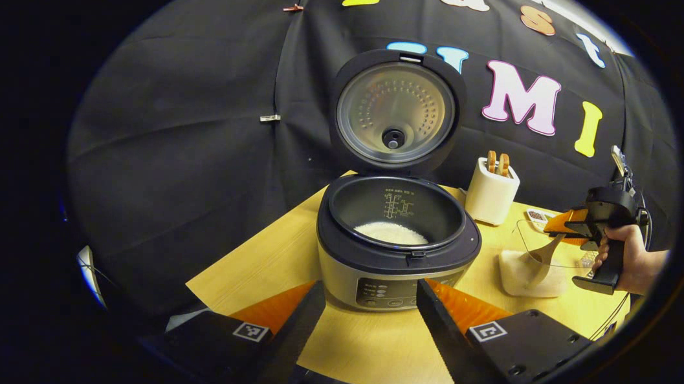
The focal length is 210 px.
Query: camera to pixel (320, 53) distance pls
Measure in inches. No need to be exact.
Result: 29 inches
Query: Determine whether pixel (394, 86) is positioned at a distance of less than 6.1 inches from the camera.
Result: no
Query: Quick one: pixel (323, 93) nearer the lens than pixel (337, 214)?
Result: no
